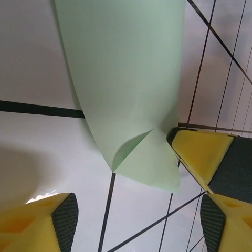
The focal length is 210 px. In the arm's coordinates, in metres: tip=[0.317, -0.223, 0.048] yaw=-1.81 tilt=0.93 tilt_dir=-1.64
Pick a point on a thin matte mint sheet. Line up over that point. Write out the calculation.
Thin matte mint sheet: at (127, 79)
Going straight down, the gripper lands at: (83, 174)
Offset right in the picture ≈ 0.037 m
Offset up in the picture ≈ 0.050 m
Picture right, in the arm's axes = (cos(yaw), sin(yaw)) = (cos(-1.81), sin(-1.81)) = (-0.237, -0.972)
Picture up, in the arm's axes = (-sin(yaw), cos(yaw)) = (0.972, -0.237)
Move = offset right * picture right + offset up * picture up = 0.037 * (-0.237, -0.972) + 0.050 * (0.972, -0.237) = (0.040, -0.048) m
Target = tip + move = (0.317, -0.223) + (0.040, -0.048) = (0.357, -0.271) m
Length of the move = sqrt(0.040^2 + (-0.048)^2) = 0.062 m
Lined up before moving (within 0.02 m)? 0.062 >= 0.02, so no
